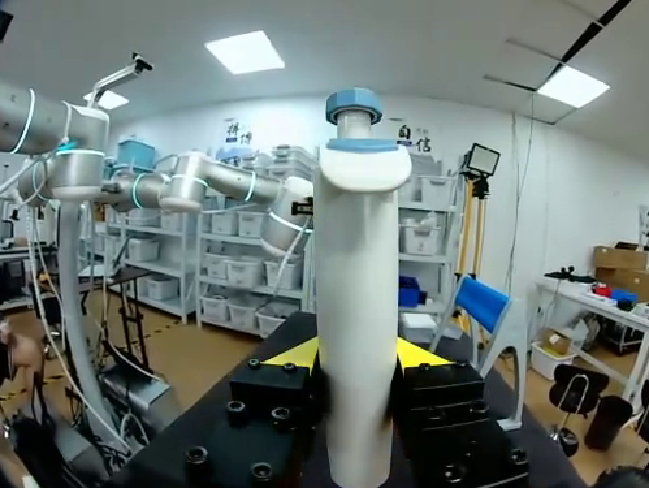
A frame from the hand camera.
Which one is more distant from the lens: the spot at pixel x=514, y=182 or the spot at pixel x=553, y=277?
The more distant is the spot at pixel x=514, y=182.
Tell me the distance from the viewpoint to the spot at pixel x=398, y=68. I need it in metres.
Estimated at 2.09 m.
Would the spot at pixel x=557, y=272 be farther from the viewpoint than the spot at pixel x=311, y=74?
no
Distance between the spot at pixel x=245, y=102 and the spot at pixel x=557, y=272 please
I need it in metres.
It comes to 3.91 m.
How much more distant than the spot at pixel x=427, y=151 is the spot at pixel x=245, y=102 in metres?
It's 0.41 m farther away.
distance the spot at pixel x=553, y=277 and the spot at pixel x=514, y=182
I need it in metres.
Approximately 1.11 m.
